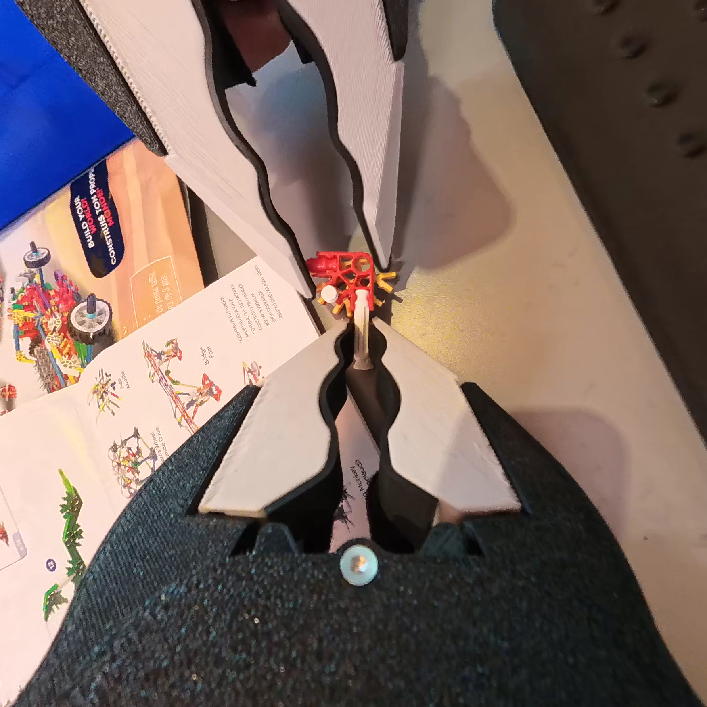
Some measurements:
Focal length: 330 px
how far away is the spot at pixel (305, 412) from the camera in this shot 9 centimetres
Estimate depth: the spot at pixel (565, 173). 13 centimetres
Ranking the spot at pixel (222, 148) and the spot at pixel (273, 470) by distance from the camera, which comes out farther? The spot at pixel (222, 148)
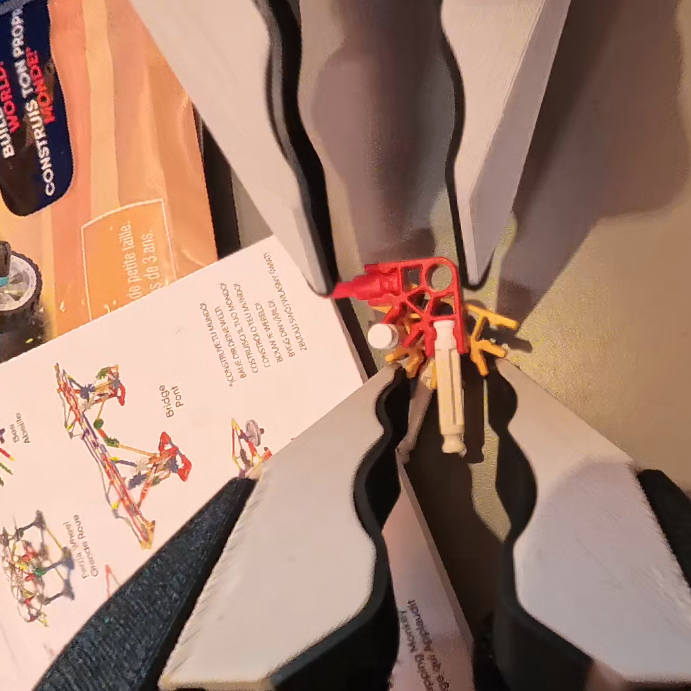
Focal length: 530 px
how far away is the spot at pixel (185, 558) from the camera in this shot 8 centimetres
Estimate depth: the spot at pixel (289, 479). 9 centimetres
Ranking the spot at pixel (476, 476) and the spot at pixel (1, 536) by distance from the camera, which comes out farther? The spot at pixel (1, 536)
